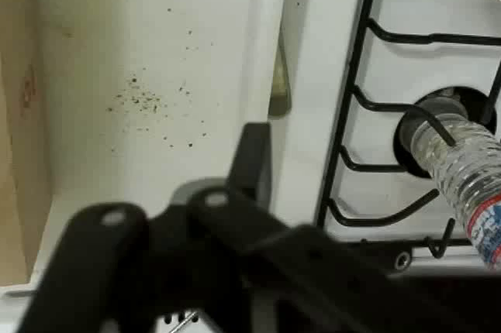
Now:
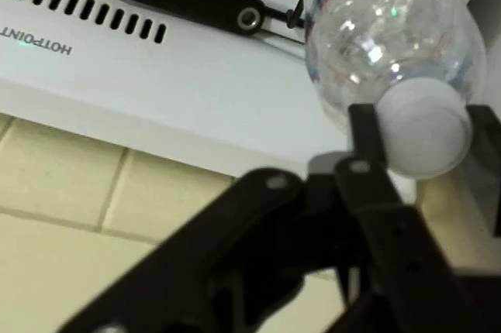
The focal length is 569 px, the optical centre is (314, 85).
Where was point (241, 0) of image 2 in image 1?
[395, 249]
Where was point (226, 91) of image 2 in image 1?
hidden
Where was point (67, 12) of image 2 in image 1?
hidden
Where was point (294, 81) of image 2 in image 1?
hidden
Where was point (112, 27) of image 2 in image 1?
hidden
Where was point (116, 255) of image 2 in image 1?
out of view
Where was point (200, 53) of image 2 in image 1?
hidden
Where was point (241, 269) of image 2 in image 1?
on the gripper
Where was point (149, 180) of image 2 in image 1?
out of view
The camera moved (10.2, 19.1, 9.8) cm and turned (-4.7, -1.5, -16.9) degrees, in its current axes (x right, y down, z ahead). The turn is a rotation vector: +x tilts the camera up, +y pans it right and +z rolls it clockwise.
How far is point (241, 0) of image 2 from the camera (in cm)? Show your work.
Match in image 1: (395, 249)
Lens distortion: small
Corrected for the turn = (395, 249) rotated by (4.7, 1.5, 16.9) degrees = (365, 219)
Shift in y = 219 - 0 = 219 px
Pixels from centre = 219 - 85 = 134 px
Depth = (focal length · move down - pixels from centre · move ahead) / shift = (569 · 19.1 - 134 · 9.8) / 219 = (10867.9 - 1313.2) / 219 = 9554.7 / 219 = 43.6 cm
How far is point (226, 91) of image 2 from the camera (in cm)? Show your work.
Match in image 1: hidden, so can't triangulate
Estimated depth ≈ 42.9 cm
